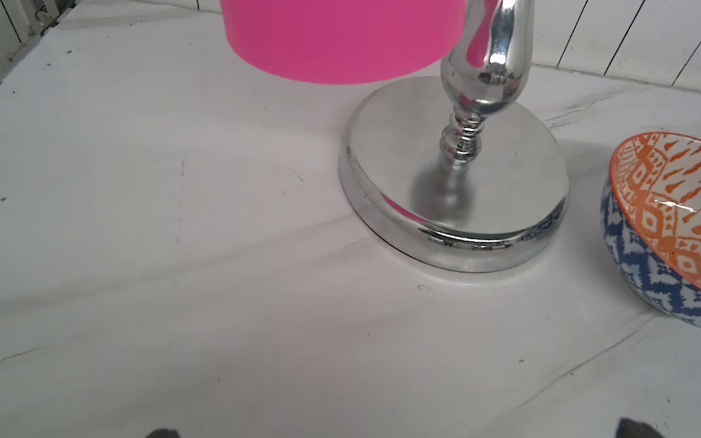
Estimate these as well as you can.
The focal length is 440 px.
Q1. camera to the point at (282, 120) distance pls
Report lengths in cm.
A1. 29.4 cm, roughly.

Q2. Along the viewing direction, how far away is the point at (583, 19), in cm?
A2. Looks like 35.3 cm.

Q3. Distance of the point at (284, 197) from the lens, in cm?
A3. Close to 25.4 cm.

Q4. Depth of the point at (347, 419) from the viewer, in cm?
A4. I'd say 18.9 cm.

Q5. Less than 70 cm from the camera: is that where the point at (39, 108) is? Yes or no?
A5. Yes.

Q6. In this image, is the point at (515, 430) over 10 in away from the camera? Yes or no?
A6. No.

